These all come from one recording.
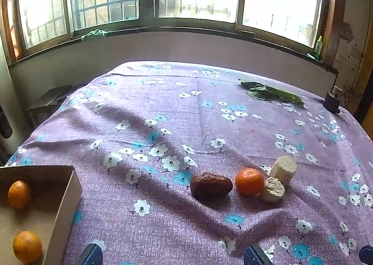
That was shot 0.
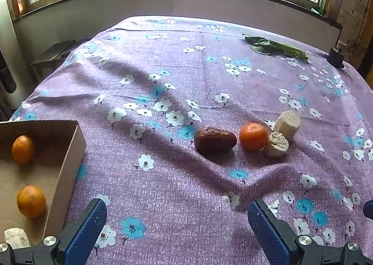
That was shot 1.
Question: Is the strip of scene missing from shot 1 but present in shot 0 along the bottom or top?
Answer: top

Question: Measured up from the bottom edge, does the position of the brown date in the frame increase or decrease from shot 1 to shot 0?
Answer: decrease

